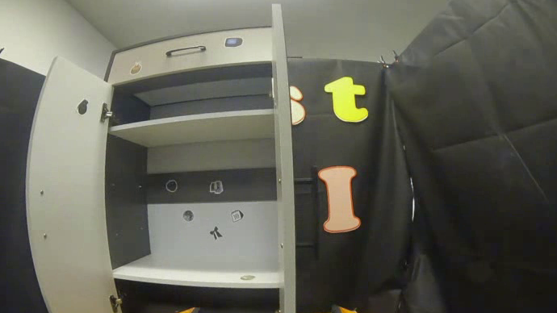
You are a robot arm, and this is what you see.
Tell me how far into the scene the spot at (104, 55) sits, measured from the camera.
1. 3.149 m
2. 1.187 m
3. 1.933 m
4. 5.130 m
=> 3. 1.933 m
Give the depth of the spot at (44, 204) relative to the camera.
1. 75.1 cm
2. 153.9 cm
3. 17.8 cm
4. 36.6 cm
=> 4. 36.6 cm
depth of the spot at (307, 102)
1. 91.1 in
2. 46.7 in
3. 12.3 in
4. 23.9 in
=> 2. 46.7 in
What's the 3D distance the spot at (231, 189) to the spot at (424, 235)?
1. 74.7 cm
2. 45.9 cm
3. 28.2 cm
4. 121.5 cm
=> 1. 74.7 cm
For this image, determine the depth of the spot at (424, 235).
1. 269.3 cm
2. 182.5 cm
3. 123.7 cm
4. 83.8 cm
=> 4. 83.8 cm
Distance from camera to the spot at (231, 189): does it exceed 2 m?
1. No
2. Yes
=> 1. No
